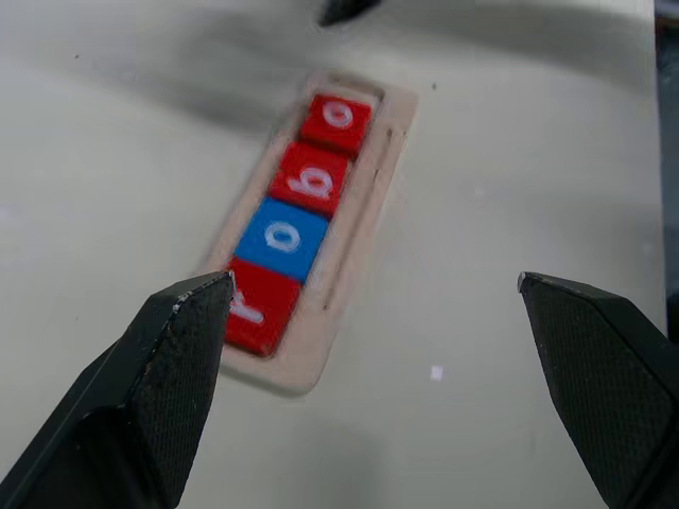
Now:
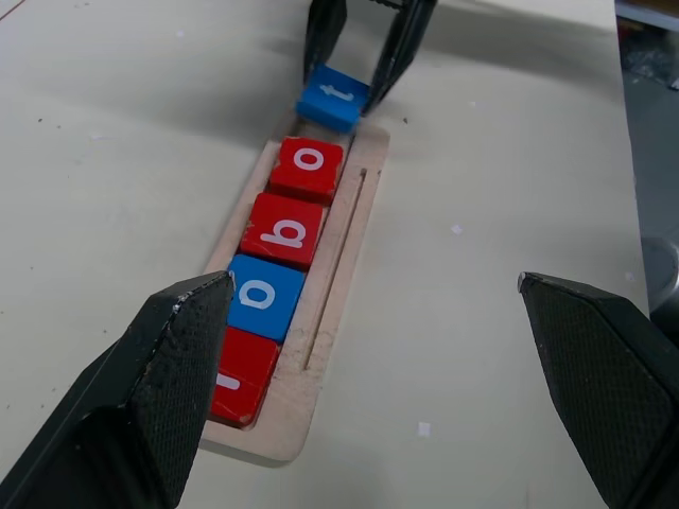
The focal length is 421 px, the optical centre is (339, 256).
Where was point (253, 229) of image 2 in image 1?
[281, 177]
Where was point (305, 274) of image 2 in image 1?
[328, 222]
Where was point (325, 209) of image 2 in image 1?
[350, 163]
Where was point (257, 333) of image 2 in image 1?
[281, 272]
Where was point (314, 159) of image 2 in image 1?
[343, 116]
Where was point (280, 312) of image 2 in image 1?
[304, 255]
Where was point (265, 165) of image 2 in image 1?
[295, 119]
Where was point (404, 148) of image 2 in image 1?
[431, 112]
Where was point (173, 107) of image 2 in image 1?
[207, 59]
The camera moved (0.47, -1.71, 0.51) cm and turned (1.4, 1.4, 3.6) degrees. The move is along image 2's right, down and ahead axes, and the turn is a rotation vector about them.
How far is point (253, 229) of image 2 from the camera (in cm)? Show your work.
Match in image 1: (281, 177)
Lens distortion: small
With the camera's turn undone = (281, 177) rotated by (-1.4, -1.4, -3.6) degrees = (266, 191)
Disparity in y = 191 - 229 = -38 px
Pixels from centre = 191 - 256 = -65 px
Depth = (focal length * move down - pixels from centre * move ahead) / disparity = (421 * (-1.71) - (-65) * 0.51) / (-38) = (-719.91 - (-33.15)) / (-38) = -686.76 / (-38) = 18.1 cm
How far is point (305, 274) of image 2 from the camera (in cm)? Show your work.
Match in image 1: (328, 222)
Lens distortion: small
With the camera's turn undone = (328, 222) rotated by (-1.4, -1.4, -3.6) degrees = (316, 233)
Disparity in y = 233 - 274 = -41 px
Pixels from centre = 233 - 256 = -23 px
Depth = (focal length * move down - pixels from centre * move ahead) / disparity = (421 * (-1.71) - (-23) * 0.51) / (-41) = (-719.91 - (-11.73)) / (-41) = -708.18 / (-41) = 17.3 cm
